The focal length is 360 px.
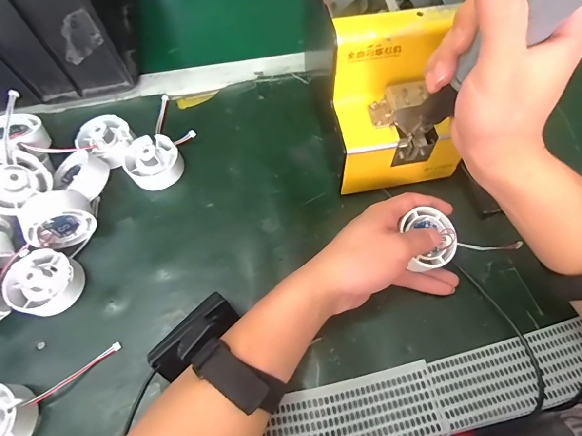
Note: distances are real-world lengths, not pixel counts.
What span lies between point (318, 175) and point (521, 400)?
0.271 m

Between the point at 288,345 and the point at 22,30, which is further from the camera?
the point at 22,30

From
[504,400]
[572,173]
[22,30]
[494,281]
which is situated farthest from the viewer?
[22,30]

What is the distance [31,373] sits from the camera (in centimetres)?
32.5

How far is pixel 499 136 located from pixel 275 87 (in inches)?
11.72

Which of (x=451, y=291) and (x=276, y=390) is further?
(x=451, y=291)

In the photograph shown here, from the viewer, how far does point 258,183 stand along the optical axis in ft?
1.259

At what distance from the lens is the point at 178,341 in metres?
0.282

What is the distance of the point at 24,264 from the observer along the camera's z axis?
13.44 inches

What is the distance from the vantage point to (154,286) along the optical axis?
33.6 cm

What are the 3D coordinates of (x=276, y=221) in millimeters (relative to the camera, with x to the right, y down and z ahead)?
(-14, 4, 360)

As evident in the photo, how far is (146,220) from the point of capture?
0.378m

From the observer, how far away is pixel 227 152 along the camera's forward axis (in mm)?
405

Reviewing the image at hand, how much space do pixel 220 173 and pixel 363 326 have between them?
215 millimetres

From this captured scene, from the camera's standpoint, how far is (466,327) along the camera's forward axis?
30.9cm

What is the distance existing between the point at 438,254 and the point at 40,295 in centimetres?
34.9

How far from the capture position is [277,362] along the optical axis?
252mm

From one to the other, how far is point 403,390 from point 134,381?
0.223m

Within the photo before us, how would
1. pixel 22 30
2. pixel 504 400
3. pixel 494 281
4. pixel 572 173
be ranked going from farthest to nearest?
1. pixel 22 30
2. pixel 494 281
3. pixel 504 400
4. pixel 572 173

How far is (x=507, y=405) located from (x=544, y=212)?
6.42 inches

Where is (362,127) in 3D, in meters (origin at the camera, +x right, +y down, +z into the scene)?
(0.065, -0.080, 0.321)

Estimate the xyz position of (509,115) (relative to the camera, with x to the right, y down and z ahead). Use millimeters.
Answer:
(123, -58, 196)
